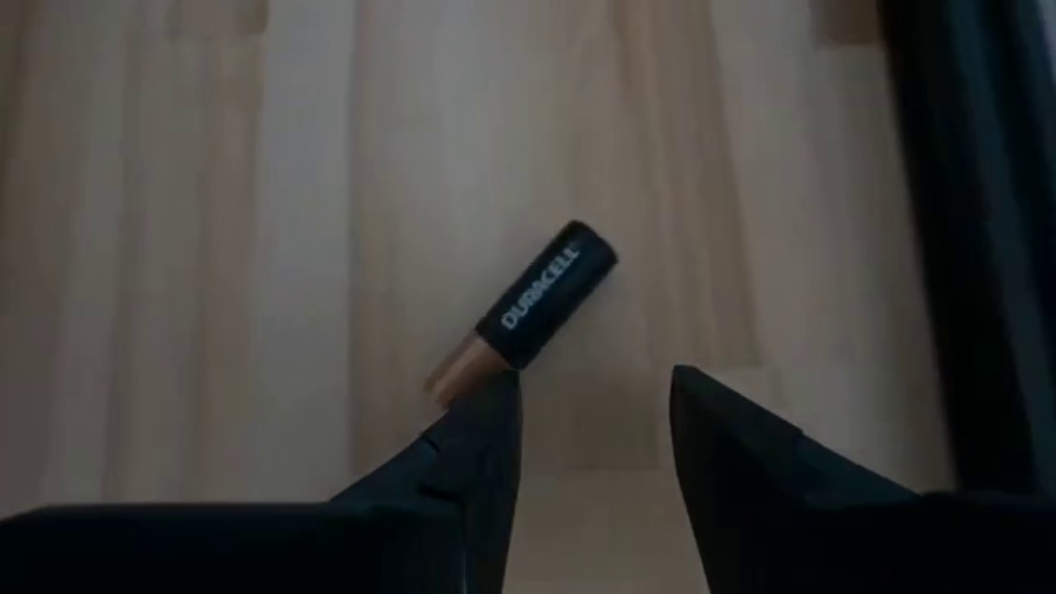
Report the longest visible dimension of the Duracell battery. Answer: 0.046 metres
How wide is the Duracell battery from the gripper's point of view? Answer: 0.014 metres
